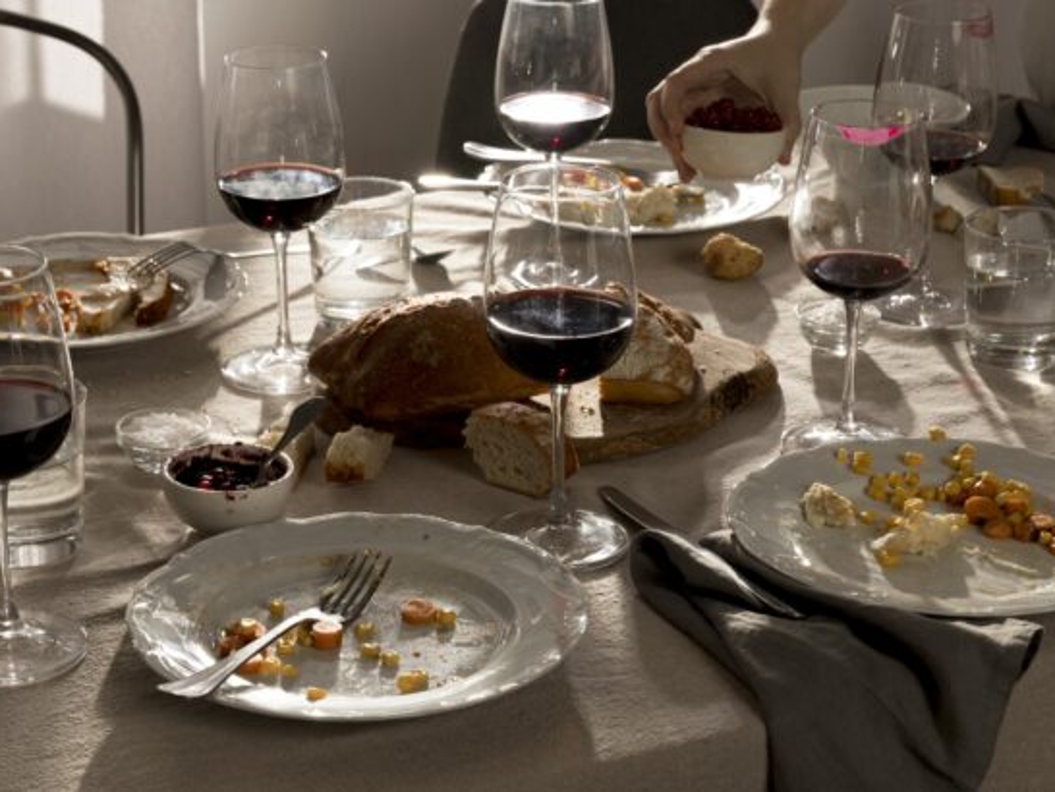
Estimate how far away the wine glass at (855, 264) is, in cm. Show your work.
Edges: (862, 100), (853, 440)
Physical size ≈ 27.0 cm
Size in pixels = √((862 - 853)² + (440 - 100)²) = 340 px
Focal length ≈ 1820 px
Depth = focal length · physical size / size in pixels = 1820 · 27.0 / 340 = 144.5 cm
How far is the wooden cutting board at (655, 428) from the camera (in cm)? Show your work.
Edges: (571, 450), (770, 357)
Physical size ≈ 18.3 cm
Size in pixels = √((770 - 571)² + (450 - 357)²) = 220 px
Depth = focal length · physical size / size in pixels = 1820 · 18.3 / 220 = 151.4 cm
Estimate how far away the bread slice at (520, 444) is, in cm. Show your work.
Edges: (467, 449), (575, 449)
Physical size ≈ 8.5 cm
Size in pixels = 575 - 467 = 108 px
Depth = focal length · physical size / size in pixels = 1820 · 8.5 / 108 = 143.2 cm
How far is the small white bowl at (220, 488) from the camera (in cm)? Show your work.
Edges: (161, 484), (295, 484)
Physical size ≈ 9.6 cm
Size in pixels = 295 - 161 = 134 px
Depth = focal length · physical size / size in pixels = 1820 · 9.6 / 134 = 130.4 cm
